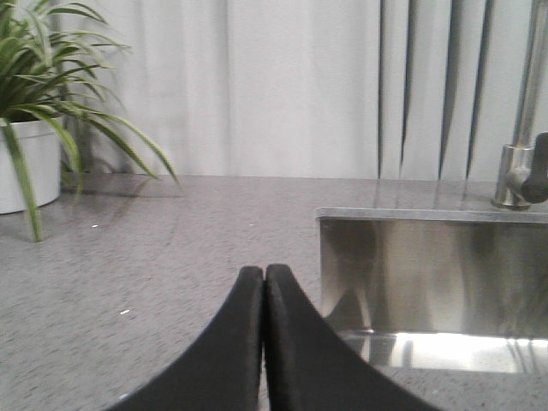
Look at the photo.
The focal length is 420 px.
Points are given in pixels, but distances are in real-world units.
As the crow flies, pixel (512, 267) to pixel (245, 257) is 15.4in.
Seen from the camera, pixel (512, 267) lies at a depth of 23.3in.
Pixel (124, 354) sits 12.0in from the camera.
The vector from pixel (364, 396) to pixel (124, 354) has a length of 11.1in.
